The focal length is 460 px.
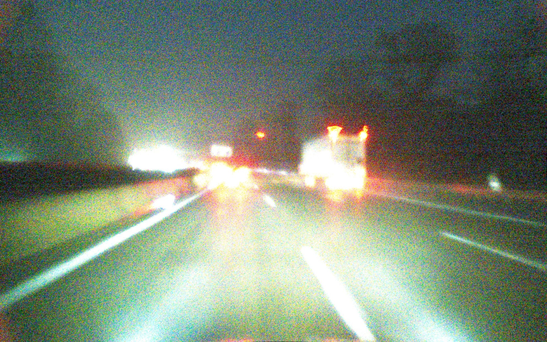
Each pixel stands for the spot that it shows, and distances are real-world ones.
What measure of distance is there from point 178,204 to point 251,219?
6475 millimetres

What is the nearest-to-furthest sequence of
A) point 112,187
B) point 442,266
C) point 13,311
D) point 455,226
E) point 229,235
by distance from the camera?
point 13,311 → point 442,266 → point 229,235 → point 455,226 → point 112,187

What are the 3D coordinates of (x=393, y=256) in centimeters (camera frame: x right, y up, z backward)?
(207, -151, -826)

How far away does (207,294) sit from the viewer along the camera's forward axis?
19.0ft

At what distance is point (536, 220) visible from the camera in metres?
14.1

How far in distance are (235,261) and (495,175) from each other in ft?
62.8

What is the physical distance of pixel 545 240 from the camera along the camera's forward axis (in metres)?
10.1

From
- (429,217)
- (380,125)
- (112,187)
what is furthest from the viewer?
(380,125)

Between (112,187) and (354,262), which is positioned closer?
(354,262)

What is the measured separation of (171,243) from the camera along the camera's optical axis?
956 centimetres

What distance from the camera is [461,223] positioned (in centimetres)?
1305

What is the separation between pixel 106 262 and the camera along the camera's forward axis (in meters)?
7.64

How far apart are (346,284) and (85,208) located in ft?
25.0

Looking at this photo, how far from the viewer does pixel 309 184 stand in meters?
42.7

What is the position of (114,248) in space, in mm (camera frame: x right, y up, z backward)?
(-3157, -1478, -8877)

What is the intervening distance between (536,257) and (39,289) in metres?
7.87

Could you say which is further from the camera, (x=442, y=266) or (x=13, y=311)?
(x=442, y=266)

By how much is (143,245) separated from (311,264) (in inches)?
143

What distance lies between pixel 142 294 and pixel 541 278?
564 cm

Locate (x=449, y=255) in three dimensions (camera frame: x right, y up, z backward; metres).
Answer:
(3.13, -1.52, -8.38)

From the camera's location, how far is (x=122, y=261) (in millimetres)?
7631

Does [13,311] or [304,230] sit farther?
[304,230]

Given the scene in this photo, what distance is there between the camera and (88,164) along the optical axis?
16.7 meters
